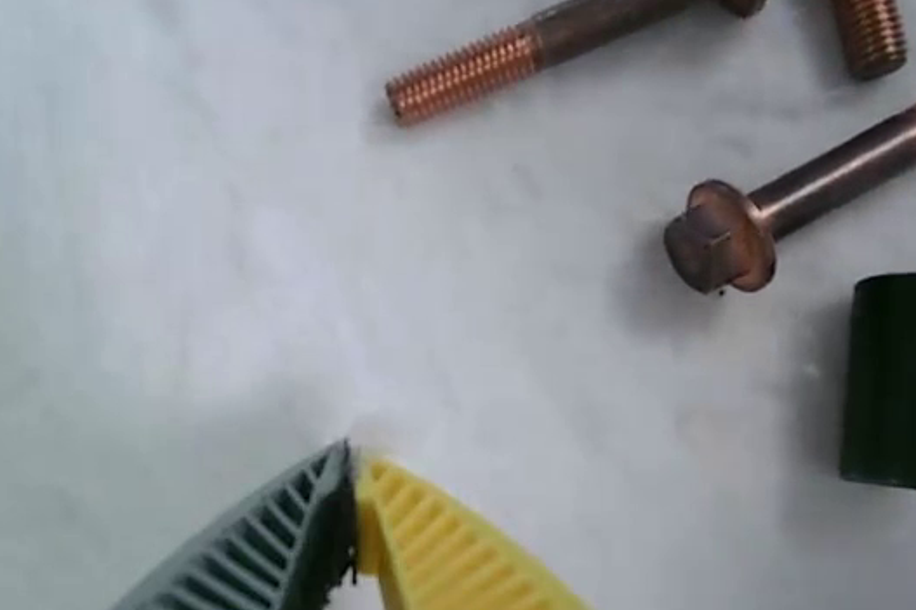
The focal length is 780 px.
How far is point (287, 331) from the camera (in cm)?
13.9
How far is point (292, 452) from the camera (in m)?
0.136
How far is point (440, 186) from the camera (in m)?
0.140
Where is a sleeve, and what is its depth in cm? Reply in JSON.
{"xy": [901, 379], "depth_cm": 12.0}
